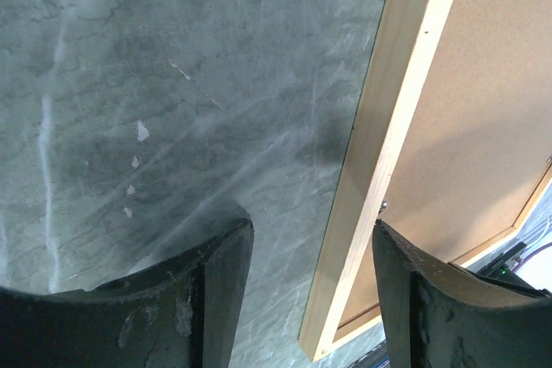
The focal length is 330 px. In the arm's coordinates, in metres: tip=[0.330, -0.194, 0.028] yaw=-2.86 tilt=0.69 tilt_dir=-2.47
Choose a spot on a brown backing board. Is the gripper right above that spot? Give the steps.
Brown backing board: pixel (527, 55)
Going straight down, the gripper lands at: (288, 203)
Gap right in the image ≈ 0.175 m
Gap up in the image ≈ 0.045 m
Image right, in the arm's axes = (cos(yaw), sin(yaw)) = (cos(-2.86), sin(-2.86)) = (-0.961, -0.278)
Image up, in the arm's axes = (-sin(yaw), cos(yaw)) = (0.278, -0.961)
Move = gap right * image right + gap up * image up = 0.175 * (-0.961, -0.278) + 0.045 * (0.278, -0.961) = (-0.156, -0.092) m
Target = tip + move = (0.330, -0.194) + (-0.156, -0.092) = (0.174, -0.286) m
Length of the move = sqrt((-0.156)^2 + (-0.092)^2) = 0.181 m
Lined up (within 0.02 m)? 0.181 >= 0.02, so no
